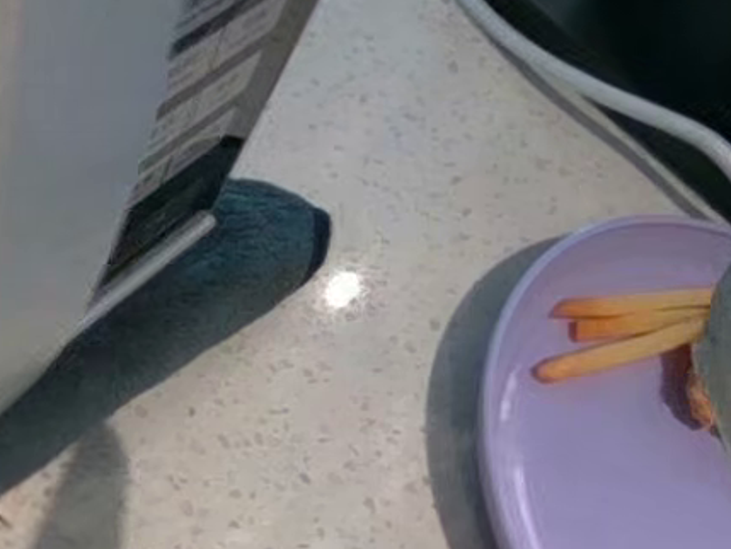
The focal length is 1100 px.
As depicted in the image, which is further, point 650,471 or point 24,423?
point 650,471

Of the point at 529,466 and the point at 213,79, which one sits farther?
the point at 529,466

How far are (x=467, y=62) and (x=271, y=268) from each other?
0.162 m

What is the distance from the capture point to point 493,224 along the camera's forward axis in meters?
0.416

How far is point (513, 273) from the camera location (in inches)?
16.09

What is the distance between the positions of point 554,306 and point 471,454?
0.214 feet

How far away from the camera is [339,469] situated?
1.100 feet

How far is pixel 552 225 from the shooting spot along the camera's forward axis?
0.430m

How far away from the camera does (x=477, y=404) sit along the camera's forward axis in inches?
14.56

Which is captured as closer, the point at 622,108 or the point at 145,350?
the point at 145,350

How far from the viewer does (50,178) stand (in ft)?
0.450

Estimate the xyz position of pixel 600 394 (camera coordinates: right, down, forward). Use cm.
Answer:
(8.0, 4.2, 39.2)

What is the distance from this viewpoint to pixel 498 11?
1.566 feet

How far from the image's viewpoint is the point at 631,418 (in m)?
0.392

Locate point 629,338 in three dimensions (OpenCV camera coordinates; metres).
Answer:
(0.090, 0.023, 0.395)

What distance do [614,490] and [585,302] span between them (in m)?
0.066

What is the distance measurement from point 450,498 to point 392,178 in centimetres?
12.3

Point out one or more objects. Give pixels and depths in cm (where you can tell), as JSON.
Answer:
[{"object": "curved silver handle", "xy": [48, 58], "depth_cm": 11.9}, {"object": "white cable", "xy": [576, 87]}]
